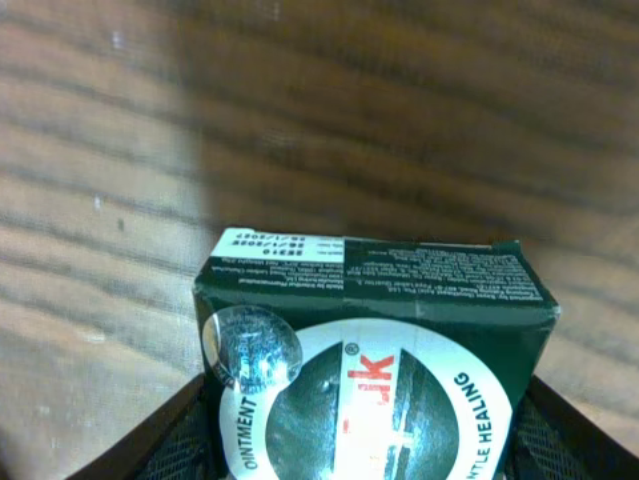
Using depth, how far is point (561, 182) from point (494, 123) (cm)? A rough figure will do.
2 cm
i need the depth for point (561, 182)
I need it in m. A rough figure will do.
0.08 m
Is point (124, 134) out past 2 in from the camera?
yes
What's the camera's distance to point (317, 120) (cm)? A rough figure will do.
8 cm
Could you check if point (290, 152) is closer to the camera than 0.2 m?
yes
